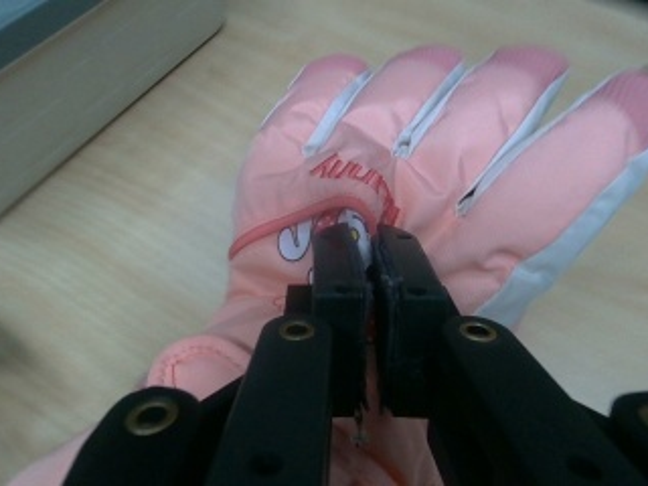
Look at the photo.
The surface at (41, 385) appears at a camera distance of 200 millimetres.
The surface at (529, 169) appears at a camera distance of 121 millimetres.
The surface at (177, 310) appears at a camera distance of 220 millimetres.
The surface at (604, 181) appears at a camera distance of 111 millimetres.
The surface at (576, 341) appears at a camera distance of 221 millimetres.
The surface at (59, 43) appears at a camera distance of 214 millimetres.
